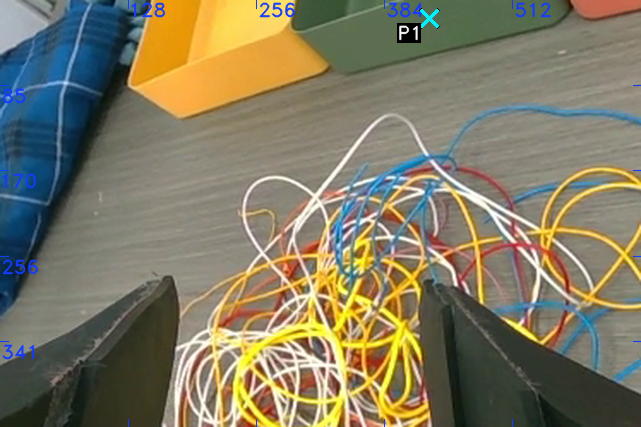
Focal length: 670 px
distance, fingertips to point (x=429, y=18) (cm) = 32.3
